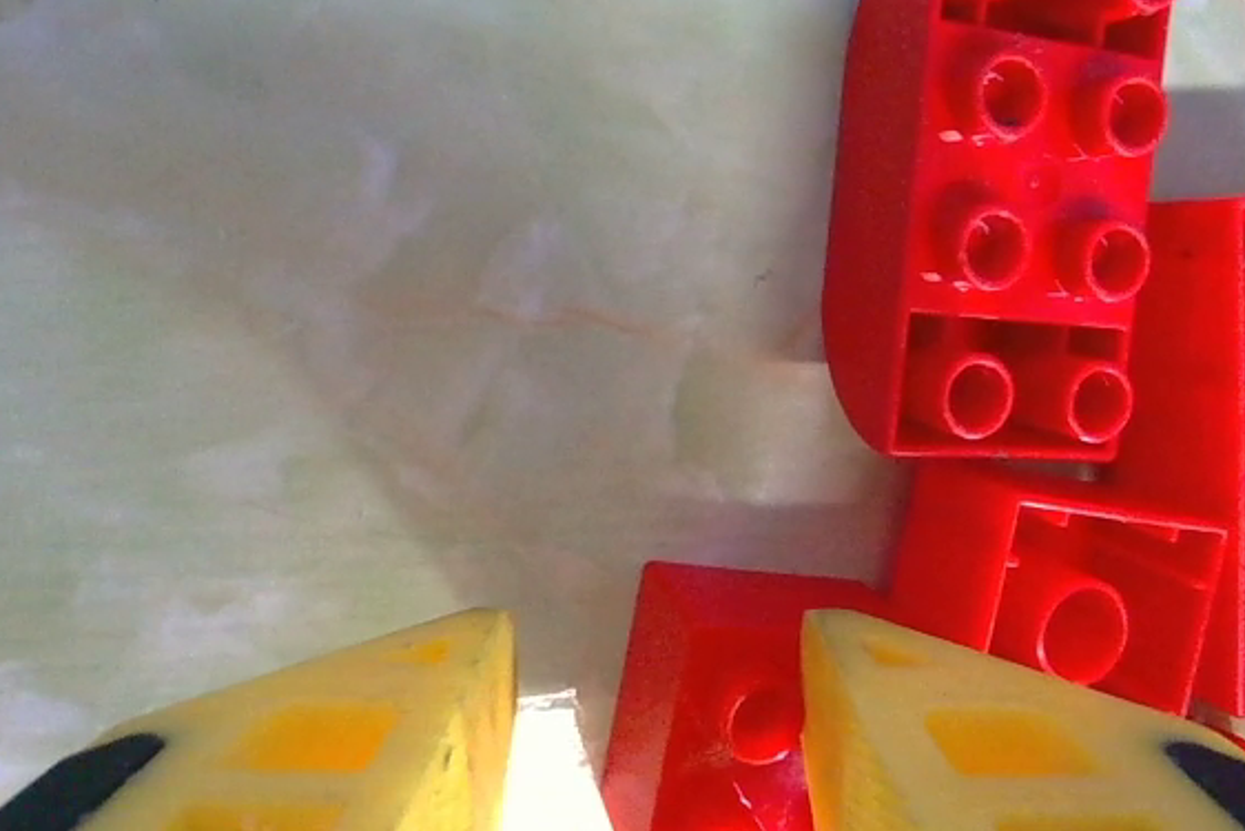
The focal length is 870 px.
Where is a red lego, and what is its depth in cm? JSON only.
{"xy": [1002, 91], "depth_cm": 9.4}
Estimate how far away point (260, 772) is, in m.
0.06
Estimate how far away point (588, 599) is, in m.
0.11
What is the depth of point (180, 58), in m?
0.09
